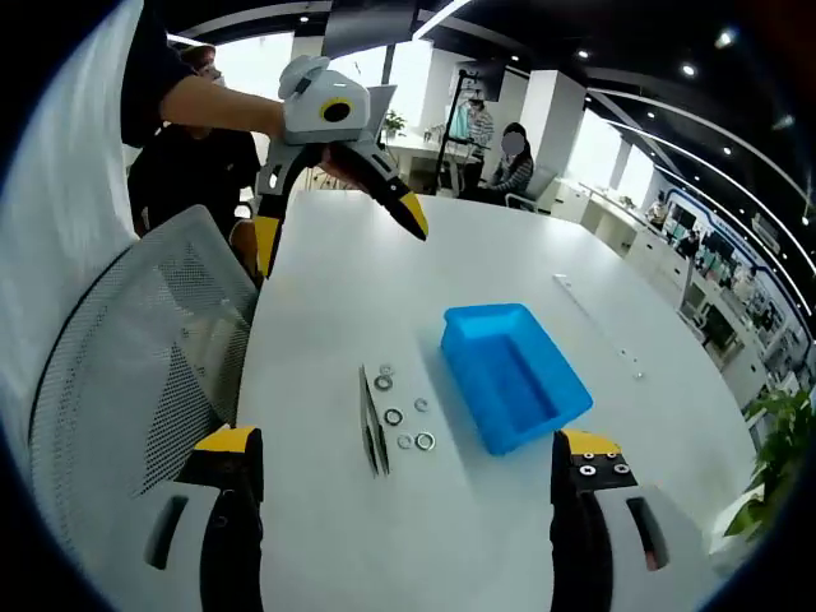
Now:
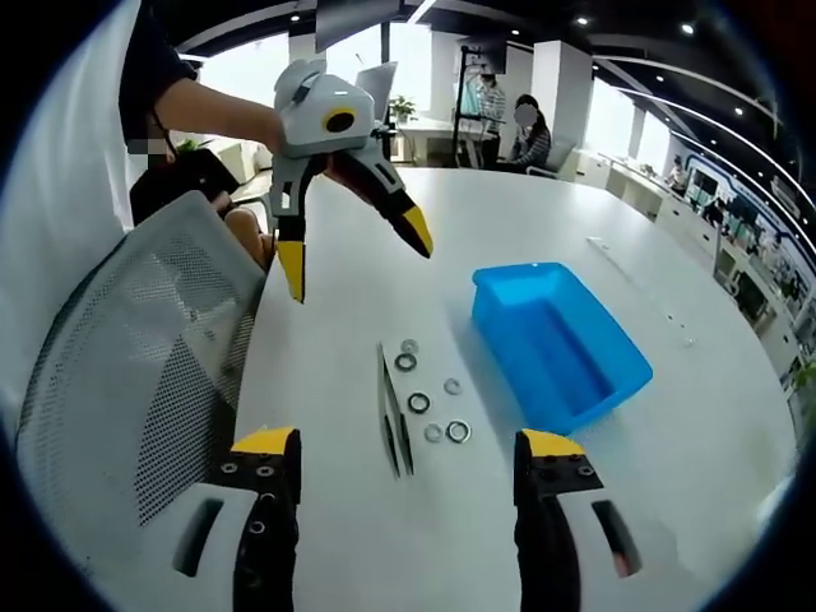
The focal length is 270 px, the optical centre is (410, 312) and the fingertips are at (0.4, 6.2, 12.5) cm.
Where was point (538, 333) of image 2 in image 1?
[497, 363]
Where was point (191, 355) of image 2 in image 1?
[191, 367]
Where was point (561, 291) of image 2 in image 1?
[520, 328]
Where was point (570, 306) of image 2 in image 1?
[527, 342]
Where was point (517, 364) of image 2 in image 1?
[475, 389]
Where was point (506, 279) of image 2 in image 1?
[472, 317]
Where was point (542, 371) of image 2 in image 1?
[496, 397]
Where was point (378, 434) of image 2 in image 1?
[360, 442]
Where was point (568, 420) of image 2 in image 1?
[513, 436]
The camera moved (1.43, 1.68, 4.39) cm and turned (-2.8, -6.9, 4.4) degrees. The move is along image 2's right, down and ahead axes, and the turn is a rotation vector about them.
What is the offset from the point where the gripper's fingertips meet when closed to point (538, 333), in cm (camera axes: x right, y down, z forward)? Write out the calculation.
Match in image 1: (497, 363)
Lens distortion: too large to triangulate
Depth by eye ≈ 25.8 cm
Right of the camera ≈ 13.4 cm
Down from the camera ≈ 2.2 cm
From the fingertips = (right, down, depth) - fingertips = (13.4, 2.2, 25.8) - (0.4, 6.2, 12.5) = (13.0, -4.0, 13.3) cm
Is that point where the fingertips would close? no
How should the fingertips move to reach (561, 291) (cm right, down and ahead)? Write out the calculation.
Match in image 1: (520, 328)
Lens distortion: too large to triangulate
Depth by eye ≈ 27.1 cm
Right of the camera ≈ 17.1 cm
Down from the camera ≈ -2.4 cm
From the fingertips = (right, down, depth) - fingertips = (17.1, -2.4, 27.1) - (0.4, 6.2, 12.5) = (16.7, -8.6, 14.6) cm
Is that point where the fingertips would close? no
